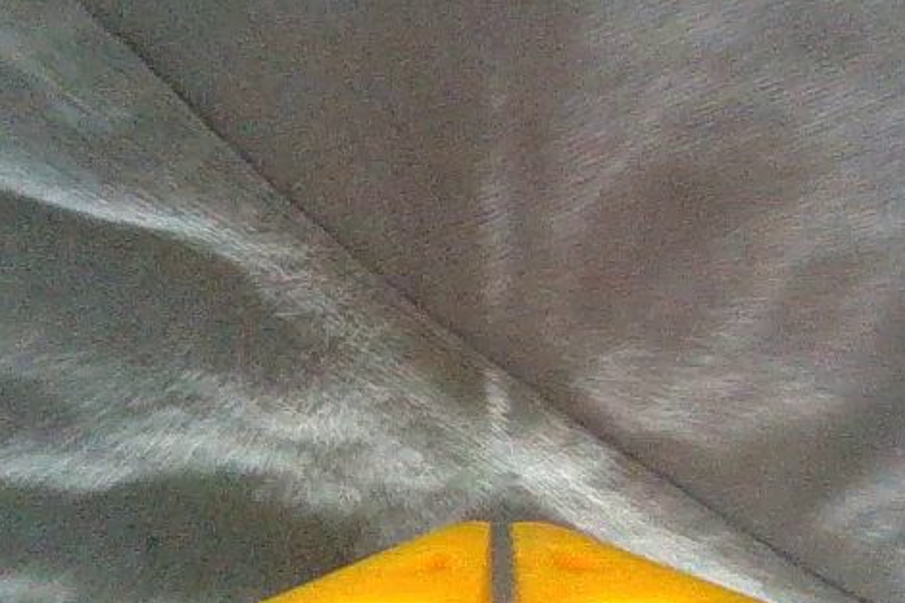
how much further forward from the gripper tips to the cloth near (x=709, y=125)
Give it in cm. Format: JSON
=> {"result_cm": 1.7}
